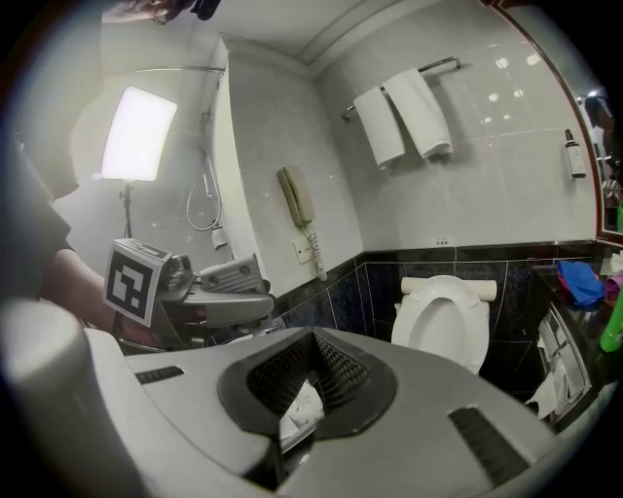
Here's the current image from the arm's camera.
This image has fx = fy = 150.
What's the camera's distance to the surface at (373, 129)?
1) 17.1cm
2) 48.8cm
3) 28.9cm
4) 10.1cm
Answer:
2
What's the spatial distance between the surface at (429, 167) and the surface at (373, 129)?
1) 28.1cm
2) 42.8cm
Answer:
1
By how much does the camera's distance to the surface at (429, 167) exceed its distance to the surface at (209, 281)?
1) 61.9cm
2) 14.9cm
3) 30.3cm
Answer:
3
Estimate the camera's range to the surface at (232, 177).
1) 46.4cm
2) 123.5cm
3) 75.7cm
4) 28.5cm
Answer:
1
